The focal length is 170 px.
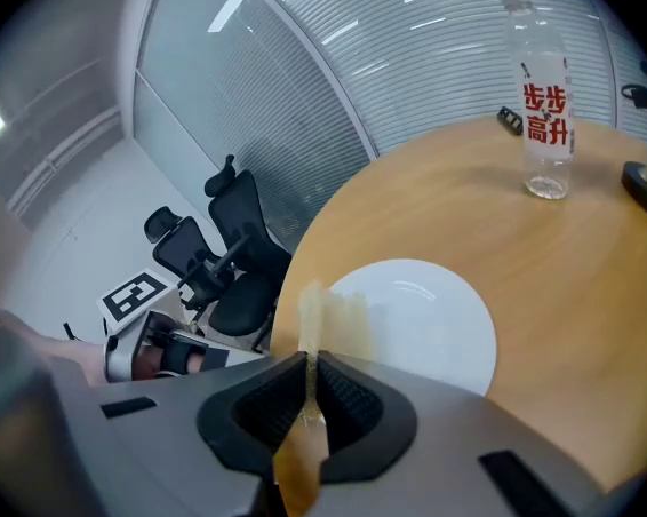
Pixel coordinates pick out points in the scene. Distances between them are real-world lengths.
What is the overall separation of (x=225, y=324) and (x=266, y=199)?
92.0 cm

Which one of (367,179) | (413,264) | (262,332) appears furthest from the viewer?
(262,332)

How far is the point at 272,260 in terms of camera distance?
0.969m

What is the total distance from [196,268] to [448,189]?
4.271 feet

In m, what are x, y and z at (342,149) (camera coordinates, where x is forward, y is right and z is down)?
(0.760, 0.094, -0.527)

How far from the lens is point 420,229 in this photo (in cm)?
19.8

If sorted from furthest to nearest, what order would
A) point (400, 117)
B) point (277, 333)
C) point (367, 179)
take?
point (400, 117), point (367, 179), point (277, 333)

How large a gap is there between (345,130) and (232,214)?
80.7 cm

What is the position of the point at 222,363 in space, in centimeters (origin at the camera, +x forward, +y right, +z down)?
(9.7, -7.0, 7.3)

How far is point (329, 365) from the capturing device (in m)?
0.085

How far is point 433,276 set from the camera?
0.138 m

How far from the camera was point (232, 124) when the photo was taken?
82.1 cm

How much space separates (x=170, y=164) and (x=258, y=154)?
1269 mm

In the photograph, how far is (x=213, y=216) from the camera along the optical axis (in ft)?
3.605

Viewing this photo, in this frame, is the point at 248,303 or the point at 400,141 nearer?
the point at 400,141

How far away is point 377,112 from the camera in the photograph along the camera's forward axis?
55.8cm

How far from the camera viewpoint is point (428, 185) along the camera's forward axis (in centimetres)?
25.2

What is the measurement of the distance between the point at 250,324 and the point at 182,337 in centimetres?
74.5

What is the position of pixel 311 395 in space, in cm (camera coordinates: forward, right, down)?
(9.7, -0.7, 9.2)

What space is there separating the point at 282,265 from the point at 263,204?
611mm

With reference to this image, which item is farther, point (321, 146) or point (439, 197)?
point (321, 146)

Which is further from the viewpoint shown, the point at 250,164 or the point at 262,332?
the point at 262,332

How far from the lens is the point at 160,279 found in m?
0.126
